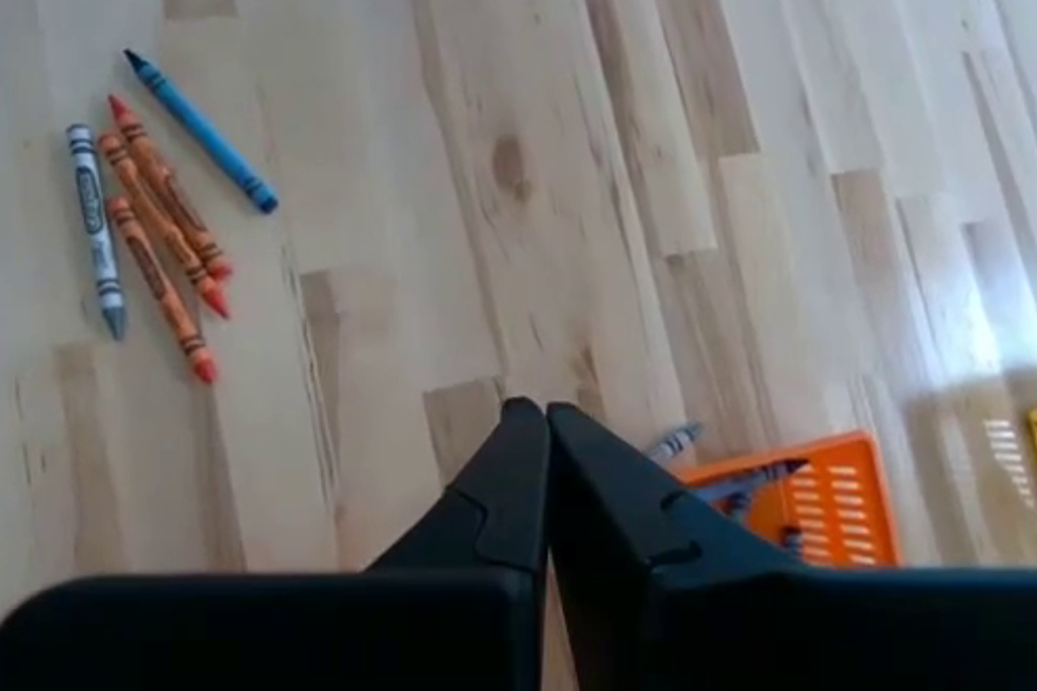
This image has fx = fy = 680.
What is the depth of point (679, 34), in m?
0.386
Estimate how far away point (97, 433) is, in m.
0.276
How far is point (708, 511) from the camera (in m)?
0.070
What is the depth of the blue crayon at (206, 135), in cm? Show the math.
Physical span ≈ 9.3 cm
Endpoints: (127, 48), (273, 208)
Span in the image = sqrt((273 - 127)^2 + (208 - 48)^2) = 217 px
Depth = focal length * physical span / span in the image = 680 * 9.3 / 217 = 29.1 cm
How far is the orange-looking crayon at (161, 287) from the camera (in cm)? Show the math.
Physical span ≈ 8.8 cm
Endpoints: (112, 197), (213, 381)
Span in the image = sqrt((213 - 112)^2 + (381 - 197)^2) = 210 px
Depth = focal length * physical span / span in the image = 680 * 8.8 / 210 = 28.5 cm
